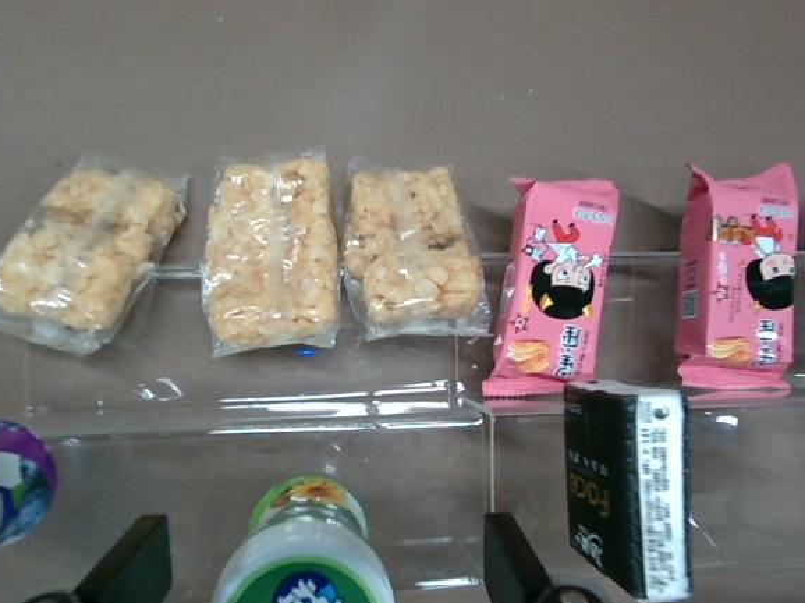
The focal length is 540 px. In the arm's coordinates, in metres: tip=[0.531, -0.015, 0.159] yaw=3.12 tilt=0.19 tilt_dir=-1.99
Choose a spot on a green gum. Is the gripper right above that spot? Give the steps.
Green gum: pixel (302, 595)
Where the gripper would land: (330, 438)
Error right in the picture ≈ -0.008 m
Error up in the picture ≈ -0.019 m
Picture right, in the arm's axes = (cos(yaw), sin(yaw)) = (cos(3.12), sin(3.12)) = (-1.000, 0.022)
Picture up, in the arm's axes = (-sin(yaw), cos(yaw)) = (-0.022, -1.000)
Move = error right · picture right + error up · picture up = -0.008 · (-1.000, 0.022) + (-0.019) · (-0.022, -1.000) = (0.008, 0.019) m
New position = tip + move = (0.531, -0.015) + (0.008, 0.019) = (0.539, 0.004) m
Distance to move = √(0.008² + 0.019²) = 0.021 m
Lined up (within 0.02 m)? 0.021 ≥ 0.02, so no
